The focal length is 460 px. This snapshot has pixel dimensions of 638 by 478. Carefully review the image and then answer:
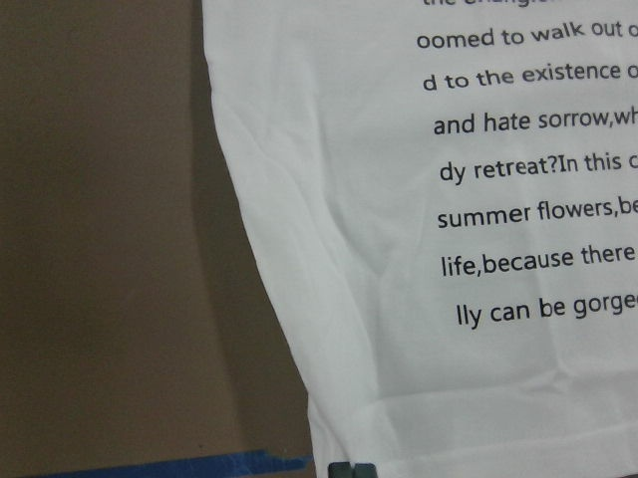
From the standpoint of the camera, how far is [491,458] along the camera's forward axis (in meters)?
0.20

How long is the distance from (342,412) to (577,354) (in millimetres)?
115

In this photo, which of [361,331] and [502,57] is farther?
[502,57]

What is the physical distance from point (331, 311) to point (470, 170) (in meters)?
0.10

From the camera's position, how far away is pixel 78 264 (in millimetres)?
203

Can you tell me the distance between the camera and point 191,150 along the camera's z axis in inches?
8.37

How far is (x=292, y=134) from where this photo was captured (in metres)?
0.21

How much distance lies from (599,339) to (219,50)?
221 millimetres

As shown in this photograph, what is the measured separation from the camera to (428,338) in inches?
8.14

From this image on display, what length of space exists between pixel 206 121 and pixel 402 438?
16.8cm

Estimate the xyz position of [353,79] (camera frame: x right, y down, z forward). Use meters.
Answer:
(0.016, -0.077, 0.220)

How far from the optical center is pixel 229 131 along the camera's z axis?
0.21 m

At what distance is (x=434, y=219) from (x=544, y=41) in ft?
0.35

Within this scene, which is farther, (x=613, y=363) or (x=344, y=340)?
(x=613, y=363)

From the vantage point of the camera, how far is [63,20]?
0.21 meters

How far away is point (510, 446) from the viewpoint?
0.678ft

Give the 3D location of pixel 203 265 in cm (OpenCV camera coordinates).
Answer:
(-5.2, 1.1, 20.7)

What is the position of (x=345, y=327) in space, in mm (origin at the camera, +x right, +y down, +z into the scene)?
(11, 36, 195)

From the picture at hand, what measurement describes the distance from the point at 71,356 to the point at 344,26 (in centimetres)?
19.4

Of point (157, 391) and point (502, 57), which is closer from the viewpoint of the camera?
point (157, 391)

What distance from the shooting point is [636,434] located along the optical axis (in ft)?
0.69
